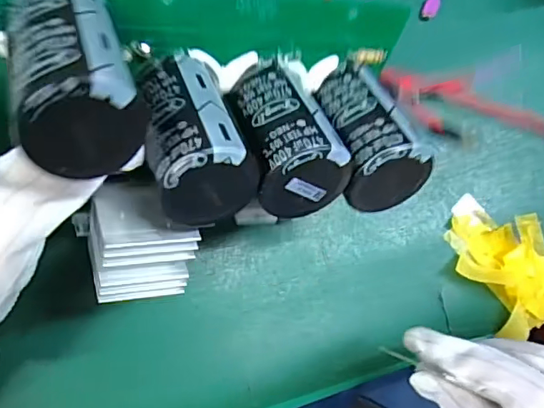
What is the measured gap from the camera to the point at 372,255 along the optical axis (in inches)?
11.80

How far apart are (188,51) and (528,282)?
0.774ft

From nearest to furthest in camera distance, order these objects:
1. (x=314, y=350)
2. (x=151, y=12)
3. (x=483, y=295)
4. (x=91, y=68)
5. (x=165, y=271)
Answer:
(x=91, y=68), (x=151, y=12), (x=165, y=271), (x=314, y=350), (x=483, y=295)

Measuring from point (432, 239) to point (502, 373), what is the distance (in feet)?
0.348

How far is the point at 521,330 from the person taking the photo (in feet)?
1.020

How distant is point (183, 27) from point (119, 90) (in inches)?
2.45

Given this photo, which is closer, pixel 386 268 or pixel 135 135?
pixel 135 135

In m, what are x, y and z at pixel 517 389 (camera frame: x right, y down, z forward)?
(0.096, 0.073, 0.210)

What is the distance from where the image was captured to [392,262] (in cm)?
30.3

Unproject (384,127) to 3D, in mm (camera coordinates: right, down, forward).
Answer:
(39, -27, 195)

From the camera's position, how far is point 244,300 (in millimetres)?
276

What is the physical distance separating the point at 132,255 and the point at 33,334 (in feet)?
0.320

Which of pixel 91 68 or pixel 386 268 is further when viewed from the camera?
pixel 386 268

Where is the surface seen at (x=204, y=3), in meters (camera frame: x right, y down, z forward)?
(-0.024, -0.068, 0.181)

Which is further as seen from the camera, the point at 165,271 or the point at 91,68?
the point at 165,271

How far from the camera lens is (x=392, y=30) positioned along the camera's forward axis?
8.62 inches

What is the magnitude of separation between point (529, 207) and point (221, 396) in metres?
0.215

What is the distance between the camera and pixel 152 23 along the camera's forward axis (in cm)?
17.7

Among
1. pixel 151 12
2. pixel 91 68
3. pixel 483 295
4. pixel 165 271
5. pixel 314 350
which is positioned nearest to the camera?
pixel 91 68

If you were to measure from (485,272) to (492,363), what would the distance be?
9.4 cm

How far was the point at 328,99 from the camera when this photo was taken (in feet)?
0.691

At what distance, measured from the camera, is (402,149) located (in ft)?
0.627

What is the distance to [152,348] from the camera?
257 mm
